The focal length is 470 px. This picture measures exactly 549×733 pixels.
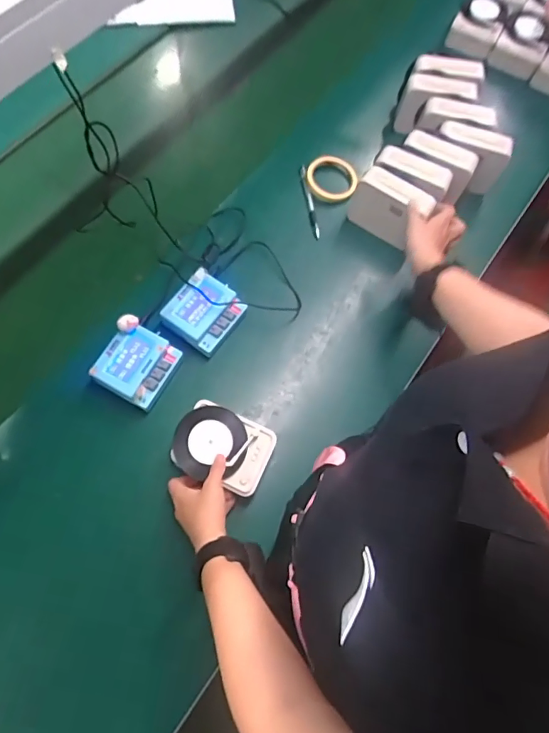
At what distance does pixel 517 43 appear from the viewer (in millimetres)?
963

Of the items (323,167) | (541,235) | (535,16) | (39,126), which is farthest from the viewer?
(541,235)

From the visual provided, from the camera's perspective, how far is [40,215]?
2.727ft

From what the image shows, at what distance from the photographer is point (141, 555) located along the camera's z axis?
2.889 feet

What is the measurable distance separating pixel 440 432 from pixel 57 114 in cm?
76.3

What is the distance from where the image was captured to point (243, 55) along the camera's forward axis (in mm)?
1058

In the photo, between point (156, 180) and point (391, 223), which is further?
point (156, 180)

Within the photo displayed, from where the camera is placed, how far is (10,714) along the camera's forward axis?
702 mm

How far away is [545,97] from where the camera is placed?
99.9 centimetres

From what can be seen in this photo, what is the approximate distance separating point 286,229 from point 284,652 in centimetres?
63.2

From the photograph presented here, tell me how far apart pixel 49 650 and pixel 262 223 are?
2.627 feet

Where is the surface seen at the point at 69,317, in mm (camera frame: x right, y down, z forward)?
(-358, -85, 792)

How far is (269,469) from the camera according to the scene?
2.256 ft

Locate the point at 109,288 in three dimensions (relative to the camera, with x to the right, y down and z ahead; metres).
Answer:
(-0.287, -0.136, 0.790)

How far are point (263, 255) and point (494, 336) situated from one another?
38.7 cm

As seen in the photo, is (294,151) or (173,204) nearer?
(294,151)

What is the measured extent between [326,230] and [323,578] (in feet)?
2.188

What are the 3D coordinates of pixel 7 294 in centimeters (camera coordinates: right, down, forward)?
(-44.3, -11.9, 74.5)

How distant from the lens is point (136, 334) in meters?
0.687

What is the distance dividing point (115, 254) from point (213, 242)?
0.167m

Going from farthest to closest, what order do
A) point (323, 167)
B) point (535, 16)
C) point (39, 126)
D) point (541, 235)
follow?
point (541, 235), point (535, 16), point (323, 167), point (39, 126)

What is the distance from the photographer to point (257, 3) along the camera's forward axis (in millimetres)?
1054
